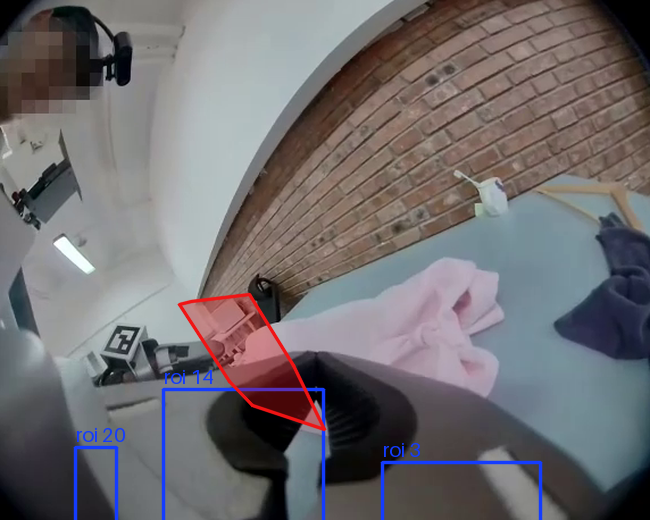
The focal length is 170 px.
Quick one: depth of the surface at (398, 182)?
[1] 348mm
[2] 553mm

[2] 553mm

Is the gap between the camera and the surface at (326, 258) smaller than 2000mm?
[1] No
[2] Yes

[2] Yes

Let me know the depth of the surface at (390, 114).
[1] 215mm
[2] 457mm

[2] 457mm

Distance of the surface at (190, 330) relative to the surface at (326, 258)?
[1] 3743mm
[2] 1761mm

[1] 3743mm

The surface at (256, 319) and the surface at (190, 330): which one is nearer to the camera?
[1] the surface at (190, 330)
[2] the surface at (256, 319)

[2] the surface at (256, 319)

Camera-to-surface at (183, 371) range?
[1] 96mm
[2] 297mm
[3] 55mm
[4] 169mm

[4] 169mm

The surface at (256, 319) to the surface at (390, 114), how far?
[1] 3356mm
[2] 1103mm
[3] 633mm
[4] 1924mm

[4] 1924mm

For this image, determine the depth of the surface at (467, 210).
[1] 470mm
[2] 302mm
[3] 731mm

[1] 470mm

